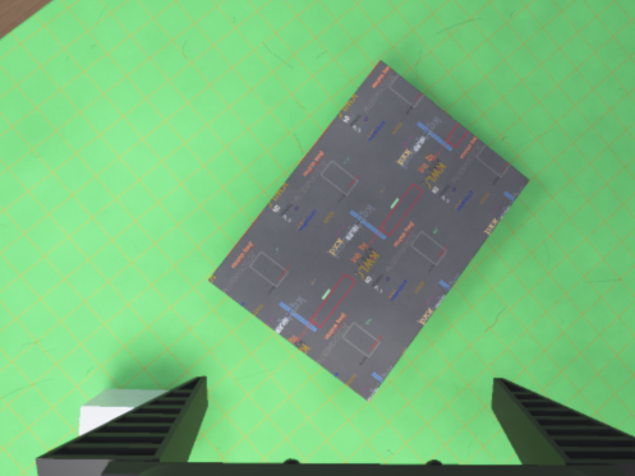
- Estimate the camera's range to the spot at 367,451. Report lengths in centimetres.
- 25.6 cm
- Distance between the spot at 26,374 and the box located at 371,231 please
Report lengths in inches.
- 6.9 in
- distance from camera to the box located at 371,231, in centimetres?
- 23.5 cm
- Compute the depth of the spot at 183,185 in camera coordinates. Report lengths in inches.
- 10.1 in
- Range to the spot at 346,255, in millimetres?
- 233 mm
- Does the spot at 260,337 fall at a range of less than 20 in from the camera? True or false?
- true
